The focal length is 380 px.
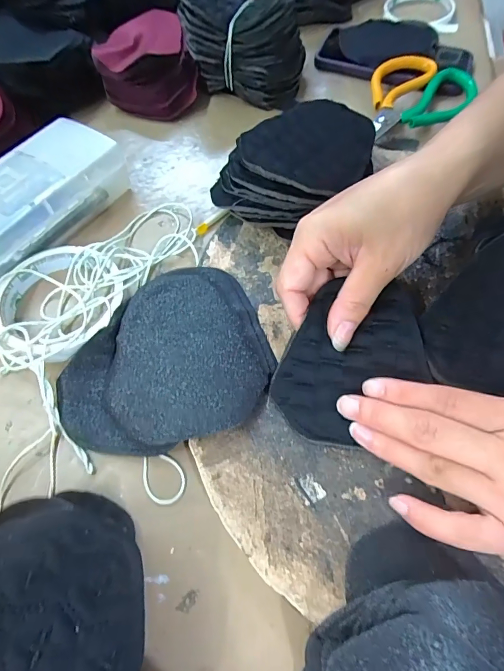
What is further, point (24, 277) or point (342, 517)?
point (24, 277)

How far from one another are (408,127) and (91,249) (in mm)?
314

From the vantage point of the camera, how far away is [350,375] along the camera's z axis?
0.236 metres

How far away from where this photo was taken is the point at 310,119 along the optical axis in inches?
11.91

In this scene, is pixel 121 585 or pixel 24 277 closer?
pixel 121 585

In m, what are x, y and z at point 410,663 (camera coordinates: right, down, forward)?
(0.065, 0.135, 0.156)

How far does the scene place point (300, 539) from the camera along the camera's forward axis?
19.8 cm

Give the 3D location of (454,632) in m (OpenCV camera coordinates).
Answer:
(0.085, 0.125, 0.159)

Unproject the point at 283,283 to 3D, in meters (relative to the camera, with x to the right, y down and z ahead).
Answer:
(0.019, -0.031, 0.230)

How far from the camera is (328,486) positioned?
21.0cm

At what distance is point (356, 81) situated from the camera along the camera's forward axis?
16.23 inches

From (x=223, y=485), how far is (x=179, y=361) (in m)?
0.078

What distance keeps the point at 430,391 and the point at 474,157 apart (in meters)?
0.133

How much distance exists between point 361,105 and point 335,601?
456 millimetres

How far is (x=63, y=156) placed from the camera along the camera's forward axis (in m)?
0.290

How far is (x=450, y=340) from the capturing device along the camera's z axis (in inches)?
9.21

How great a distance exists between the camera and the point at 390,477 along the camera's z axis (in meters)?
0.212

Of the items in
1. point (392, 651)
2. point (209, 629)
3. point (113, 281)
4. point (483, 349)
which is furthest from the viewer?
point (113, 281)

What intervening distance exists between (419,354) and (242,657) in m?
0.188

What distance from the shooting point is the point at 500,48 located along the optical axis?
3.802 ft

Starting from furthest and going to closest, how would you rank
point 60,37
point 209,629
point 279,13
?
point 60,37 > point 279,13 > point 209,629

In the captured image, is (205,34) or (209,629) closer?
(209,629)

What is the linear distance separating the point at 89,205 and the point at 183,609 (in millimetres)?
288
